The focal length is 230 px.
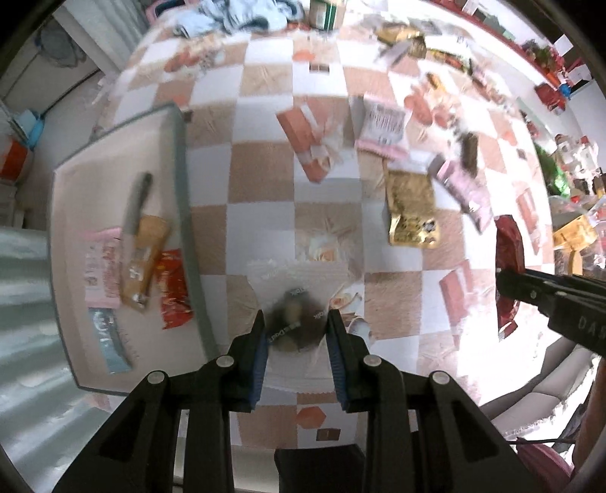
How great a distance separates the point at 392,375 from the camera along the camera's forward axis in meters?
0.067

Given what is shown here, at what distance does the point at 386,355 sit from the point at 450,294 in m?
0.097

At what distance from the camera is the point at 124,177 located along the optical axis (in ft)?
0.662

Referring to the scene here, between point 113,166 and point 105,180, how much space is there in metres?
0.020

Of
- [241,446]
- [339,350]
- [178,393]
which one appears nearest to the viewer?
[178,393]

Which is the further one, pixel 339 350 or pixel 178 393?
pixel 339 350

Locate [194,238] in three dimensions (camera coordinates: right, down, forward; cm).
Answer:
(-9.9, -1.8, 20.8)

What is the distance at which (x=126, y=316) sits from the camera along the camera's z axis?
193 mm

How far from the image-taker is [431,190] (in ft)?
0.708

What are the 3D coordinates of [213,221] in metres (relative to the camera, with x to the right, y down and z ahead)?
(-0.081, -0.034, 0.209)

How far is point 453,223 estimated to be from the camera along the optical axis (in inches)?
8.53

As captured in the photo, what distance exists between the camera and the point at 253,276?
0.342ft

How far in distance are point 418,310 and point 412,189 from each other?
0.125 meters

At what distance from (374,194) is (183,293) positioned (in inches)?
7.84

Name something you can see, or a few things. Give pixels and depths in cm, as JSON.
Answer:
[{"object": "tray", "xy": [178, 212], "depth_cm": 18.0}]

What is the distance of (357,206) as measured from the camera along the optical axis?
0.703ft

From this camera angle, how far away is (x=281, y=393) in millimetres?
202

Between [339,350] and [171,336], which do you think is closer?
[339,350]
